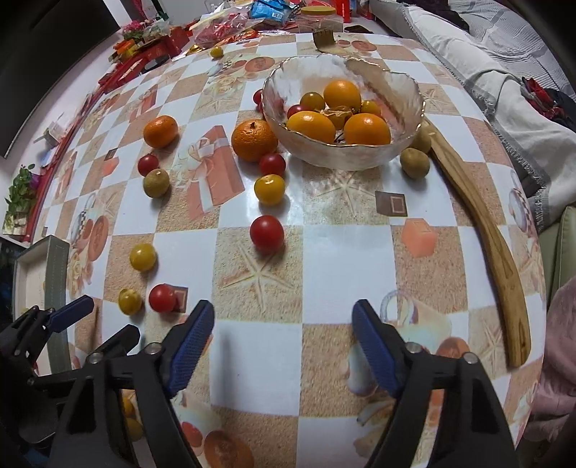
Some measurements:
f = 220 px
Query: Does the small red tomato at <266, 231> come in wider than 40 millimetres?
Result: no
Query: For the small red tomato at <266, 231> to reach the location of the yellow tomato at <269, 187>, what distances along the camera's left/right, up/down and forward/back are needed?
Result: right by 1 millimetre / up by 30 millimetres / forward by 10 millimetres
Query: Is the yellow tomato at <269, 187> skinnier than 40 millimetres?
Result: yes
